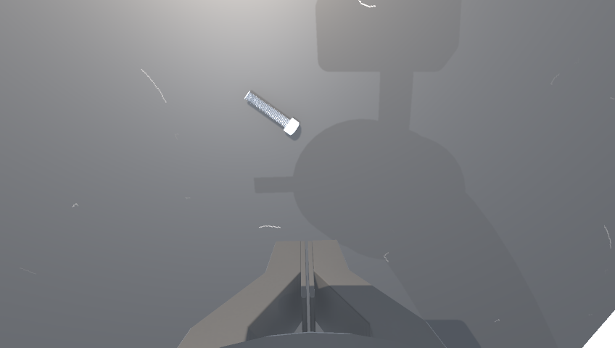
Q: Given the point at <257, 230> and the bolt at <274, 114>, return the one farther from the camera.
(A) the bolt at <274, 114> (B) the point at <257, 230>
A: B
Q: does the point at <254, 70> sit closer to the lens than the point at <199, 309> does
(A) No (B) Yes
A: B
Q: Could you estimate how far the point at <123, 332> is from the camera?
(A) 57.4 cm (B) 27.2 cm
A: B
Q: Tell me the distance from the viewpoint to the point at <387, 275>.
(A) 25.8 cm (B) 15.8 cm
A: A
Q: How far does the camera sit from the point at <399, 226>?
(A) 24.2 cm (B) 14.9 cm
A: A
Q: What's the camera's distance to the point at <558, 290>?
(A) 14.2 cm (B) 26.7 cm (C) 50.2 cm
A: B
